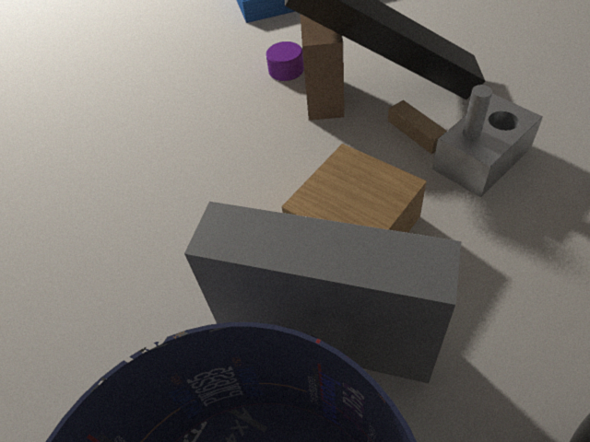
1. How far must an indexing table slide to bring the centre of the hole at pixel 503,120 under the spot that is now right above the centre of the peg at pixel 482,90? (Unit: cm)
Approximately 3.0cm
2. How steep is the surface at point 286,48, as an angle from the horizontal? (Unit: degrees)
Approximately 0 degrees
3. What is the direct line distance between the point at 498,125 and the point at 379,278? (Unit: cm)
Approximately 24.0cm
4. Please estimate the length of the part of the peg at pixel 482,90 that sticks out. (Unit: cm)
Approximately 4.0cm
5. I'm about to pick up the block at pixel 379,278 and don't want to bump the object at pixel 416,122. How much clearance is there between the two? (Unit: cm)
Approximately 16.2cm
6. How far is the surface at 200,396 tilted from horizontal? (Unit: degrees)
Approximately 89 degrees
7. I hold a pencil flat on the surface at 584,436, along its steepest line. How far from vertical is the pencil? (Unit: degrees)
Approximately 2 degrees
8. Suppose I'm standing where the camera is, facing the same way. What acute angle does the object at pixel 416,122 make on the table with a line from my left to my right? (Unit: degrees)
Approximately 55 degrees
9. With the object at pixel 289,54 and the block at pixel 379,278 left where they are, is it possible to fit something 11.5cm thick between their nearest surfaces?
Yes
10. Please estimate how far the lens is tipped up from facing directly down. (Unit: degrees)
Approximately 38 degrees
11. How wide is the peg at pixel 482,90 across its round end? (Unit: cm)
Approximately 1.4cm
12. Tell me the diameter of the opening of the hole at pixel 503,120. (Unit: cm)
Approximately 2.3cm
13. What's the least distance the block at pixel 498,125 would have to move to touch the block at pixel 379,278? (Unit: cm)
Approximately 12.4cm
